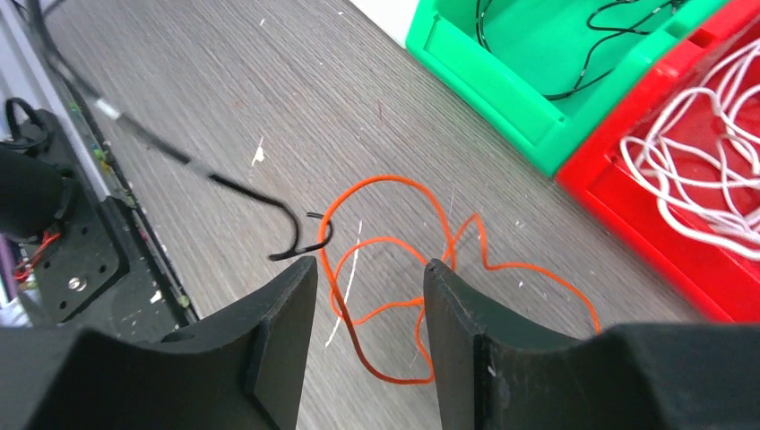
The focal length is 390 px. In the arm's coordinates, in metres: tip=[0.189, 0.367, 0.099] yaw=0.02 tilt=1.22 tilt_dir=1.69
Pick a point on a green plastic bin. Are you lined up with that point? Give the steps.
Green plastic bin: at (539, 35)
Where the gripper would land if lowered straight down: (407, 295)
Offset right in the image ~ 0.093 m
Offset up in the image ~ 0.159 m
Image right, in the arm's axes = (cos(yaw), sin(yaw)) = (cos(0.02), sin(0.02)) = (1.000, 0.020)
Image up, in the arm's axes = (-sin(yaw), cos(yaw)) = (-0.020, 1.000)
Move = offset right * image right + offset up * image up = 0.093 * (1.000, 0.020) + 0.159 * (-0.020, 1.000) = (0.090, 0.161) m
Goal = tip + move = (0.189, 0.367) + (0.090, 0.161) = (0.279, 0.528) m
Length of the move = sqrt(0.090**2 + 0.161**2) = 0.184 m
Lined up (within 0.02 m)? 0.184 >= 0.02, so no
